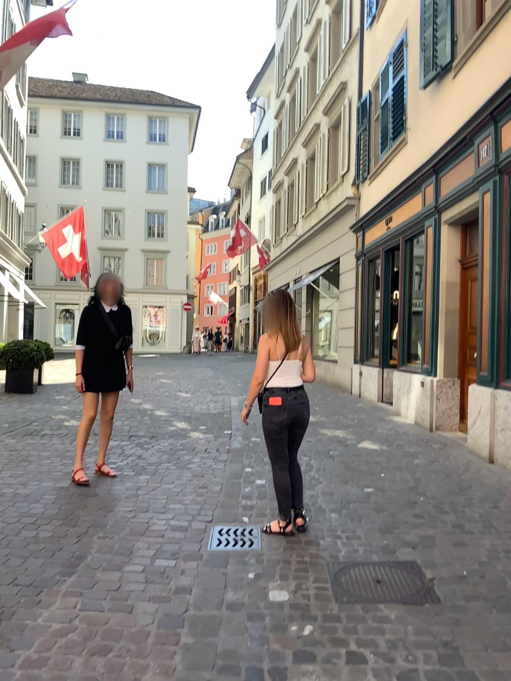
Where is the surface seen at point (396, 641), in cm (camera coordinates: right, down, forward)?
(59, 127, 239)

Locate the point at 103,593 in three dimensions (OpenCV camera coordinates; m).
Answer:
(-0.73, 1.22, 2.73)

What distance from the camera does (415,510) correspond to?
4.03 meters

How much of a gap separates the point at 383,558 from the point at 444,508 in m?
1.04

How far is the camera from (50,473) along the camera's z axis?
4.69m

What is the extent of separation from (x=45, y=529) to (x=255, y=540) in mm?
1303

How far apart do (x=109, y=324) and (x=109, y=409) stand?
73 cm

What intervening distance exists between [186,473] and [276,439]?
5.12 feet

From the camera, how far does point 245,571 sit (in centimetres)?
305

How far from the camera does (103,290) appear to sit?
4828mm

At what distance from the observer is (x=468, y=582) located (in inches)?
116

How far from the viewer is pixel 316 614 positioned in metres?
2.60

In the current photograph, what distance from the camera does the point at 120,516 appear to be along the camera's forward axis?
382cm

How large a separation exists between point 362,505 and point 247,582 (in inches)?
58.3

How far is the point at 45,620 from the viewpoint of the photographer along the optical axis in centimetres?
247

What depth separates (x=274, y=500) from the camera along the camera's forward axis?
4.12 m

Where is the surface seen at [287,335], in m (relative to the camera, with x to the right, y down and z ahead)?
(0.20, -0.02, 3.60)
